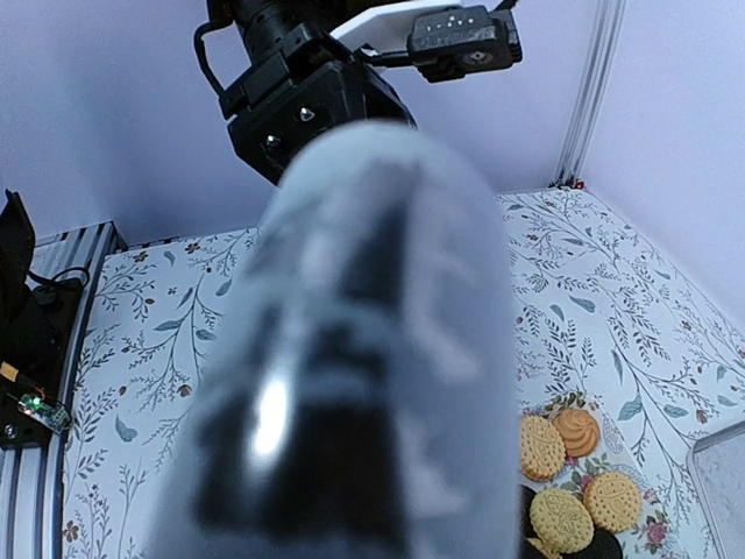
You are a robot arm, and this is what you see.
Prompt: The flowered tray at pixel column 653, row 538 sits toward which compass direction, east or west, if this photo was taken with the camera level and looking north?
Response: east

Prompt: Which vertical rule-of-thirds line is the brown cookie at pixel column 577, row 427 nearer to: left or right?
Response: right

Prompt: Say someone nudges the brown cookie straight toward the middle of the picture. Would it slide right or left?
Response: left

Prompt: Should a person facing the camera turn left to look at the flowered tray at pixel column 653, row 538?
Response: yes

